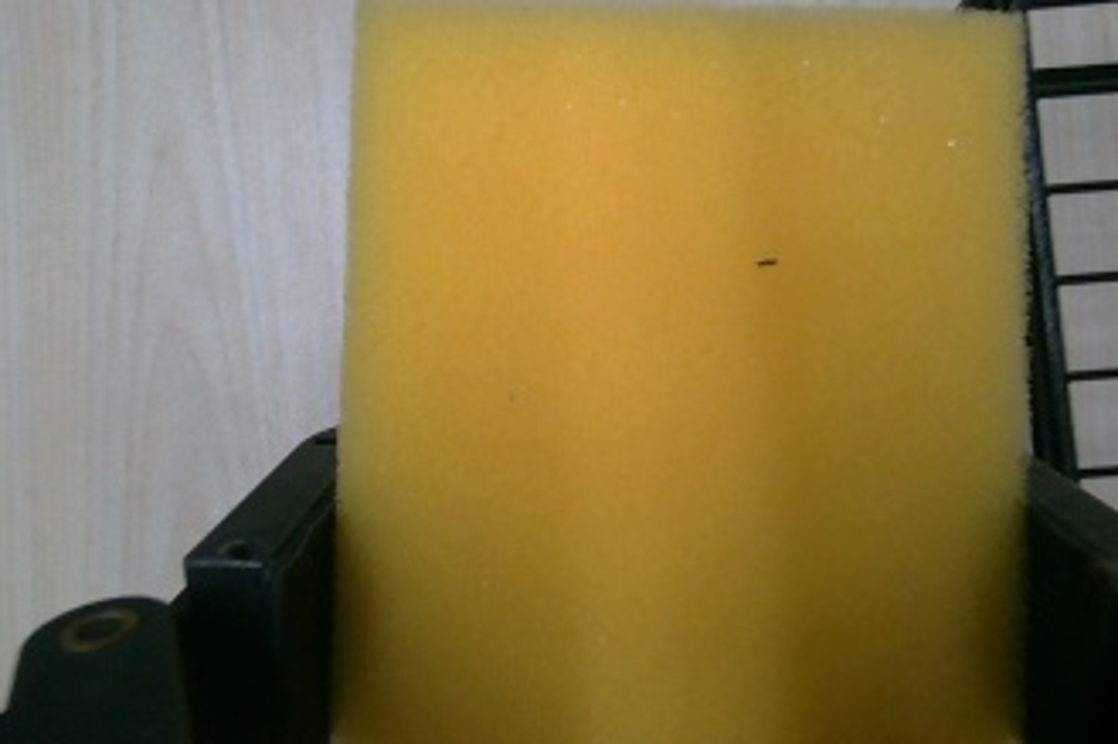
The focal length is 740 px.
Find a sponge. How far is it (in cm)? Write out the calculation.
Pixel: (681, 450)
Endpoints: (345, 406), (1021, 418)
Size in pixels = √((1021 - 345)² + (418 - 406)²) = 676 px
True size ≈ 6.1 cm
Distance = focal length · true size / size in pixels = 740 · 6.1 / 676 = 6.7 cm
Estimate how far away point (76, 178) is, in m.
0.171
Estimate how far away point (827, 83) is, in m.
0.065
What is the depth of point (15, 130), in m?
0.172
